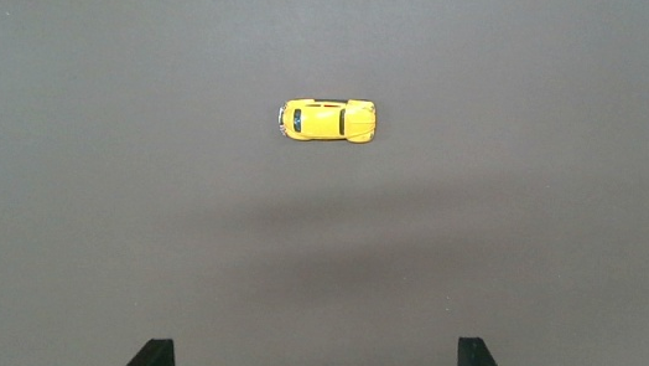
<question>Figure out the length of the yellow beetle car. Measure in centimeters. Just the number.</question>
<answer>11</answer>
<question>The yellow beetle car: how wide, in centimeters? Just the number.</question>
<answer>5</answer>
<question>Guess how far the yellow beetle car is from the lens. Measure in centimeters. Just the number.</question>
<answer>54</answer>
